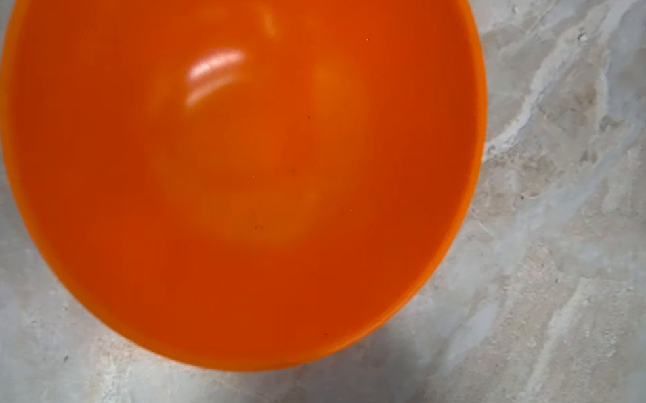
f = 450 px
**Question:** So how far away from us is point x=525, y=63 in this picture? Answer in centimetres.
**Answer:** 18.7 centimetres from the camera.

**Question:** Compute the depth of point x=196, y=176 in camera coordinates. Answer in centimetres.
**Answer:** Close to 14.3 centimetres.

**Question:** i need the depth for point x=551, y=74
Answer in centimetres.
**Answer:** Its depth is about 19.1 centimetres.

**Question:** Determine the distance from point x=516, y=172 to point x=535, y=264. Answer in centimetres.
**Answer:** It's about 4.1 centimetres.

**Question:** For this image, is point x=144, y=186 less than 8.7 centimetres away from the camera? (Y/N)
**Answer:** N.

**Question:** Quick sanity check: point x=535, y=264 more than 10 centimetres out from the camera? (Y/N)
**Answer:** Y.

